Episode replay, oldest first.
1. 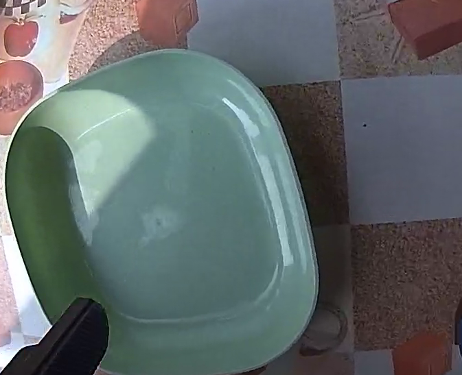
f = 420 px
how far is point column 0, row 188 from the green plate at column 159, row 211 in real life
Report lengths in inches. 4.1 inches.
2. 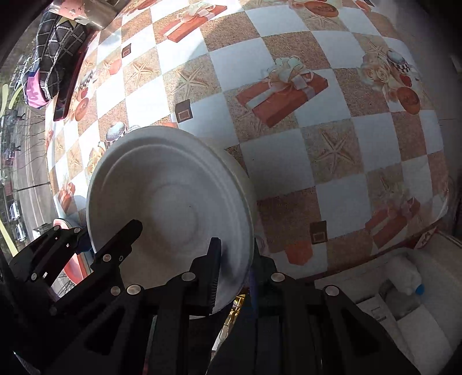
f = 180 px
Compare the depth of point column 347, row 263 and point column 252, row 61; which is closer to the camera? Point column 252, row 61.
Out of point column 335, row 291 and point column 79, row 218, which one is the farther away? Point column 79, row 218.
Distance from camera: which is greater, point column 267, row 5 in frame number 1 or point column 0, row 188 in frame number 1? Point column 0, row 188 in frame number 1.
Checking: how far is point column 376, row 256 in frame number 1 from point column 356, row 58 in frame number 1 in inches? 3.4 inches.
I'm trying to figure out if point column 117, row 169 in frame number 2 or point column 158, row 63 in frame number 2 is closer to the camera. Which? Point column 117, row 169 in frame number 2.
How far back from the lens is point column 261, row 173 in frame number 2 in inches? 7.2 inches.
